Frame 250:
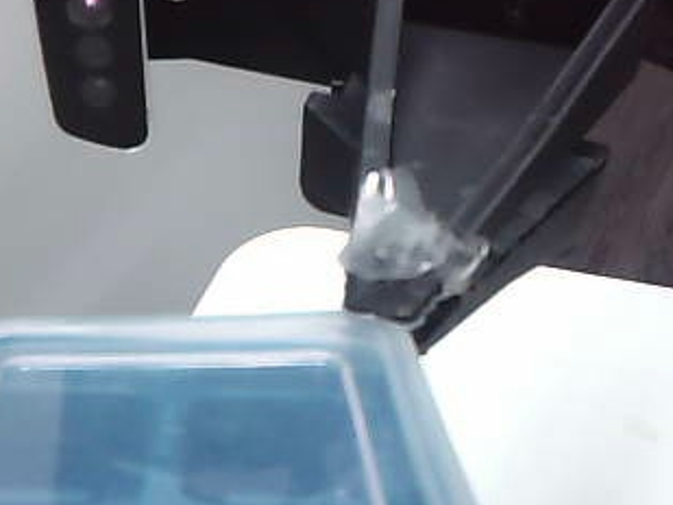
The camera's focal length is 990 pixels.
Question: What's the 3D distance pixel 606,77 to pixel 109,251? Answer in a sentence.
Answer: Pixel 109,251 lies at a distance from pixel 606,77 of about 81.1 centimetres.

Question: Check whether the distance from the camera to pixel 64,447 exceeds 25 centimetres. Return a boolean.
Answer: False

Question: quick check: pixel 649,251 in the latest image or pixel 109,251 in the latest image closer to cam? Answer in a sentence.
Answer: In the comparison between pixel 649,251 in the latest image and pixel 109,251 in the latest image, the closer to the camera is pixel 109,251 in the latest image.

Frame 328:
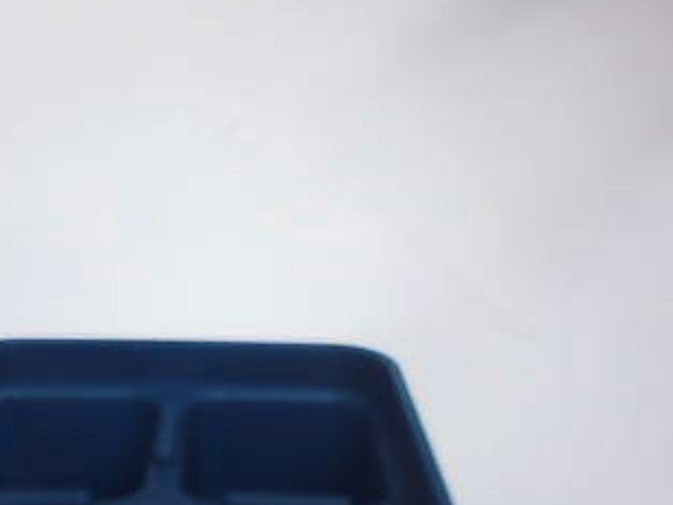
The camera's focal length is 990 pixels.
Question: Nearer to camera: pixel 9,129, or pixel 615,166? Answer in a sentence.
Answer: Between pixel 9,129 and pixel 615,166, the one closer to the camera is pixel 9,129.

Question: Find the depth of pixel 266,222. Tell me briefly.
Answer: Measured from the camera, pixel 266,222 is 22.0 centimetres away.

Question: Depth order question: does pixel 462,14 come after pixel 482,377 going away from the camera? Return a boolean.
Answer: True

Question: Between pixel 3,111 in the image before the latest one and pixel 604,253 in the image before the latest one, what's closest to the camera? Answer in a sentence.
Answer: Checking pixel 3,111 in the image before the latest one against pixel 604,253 in the image before the latest one, the one with less depth is pixel 3,111 in the image before the latest one.

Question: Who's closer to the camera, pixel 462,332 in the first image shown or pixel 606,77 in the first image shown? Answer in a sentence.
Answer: From the camera's viewpoint, the closer of pixel 462,332 in the first image shown and pixel 606,77 in the first image shown is pixel 606,77 in the first image shown.

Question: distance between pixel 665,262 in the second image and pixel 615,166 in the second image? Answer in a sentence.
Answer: Pixel 665,262 in the second image and pixel 615,166 in the second image are 3.1 centimetres apart.

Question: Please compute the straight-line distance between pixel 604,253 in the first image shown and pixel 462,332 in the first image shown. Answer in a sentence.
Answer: The vector from pixel 604,253 in the first image shown to pixel 462,332 in the first image shown has a length of 110.5 centimetres.

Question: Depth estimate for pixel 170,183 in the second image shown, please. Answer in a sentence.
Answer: Looking through the camera, pixel 170,183 in the second image shown is about 21.8 centimetres away.

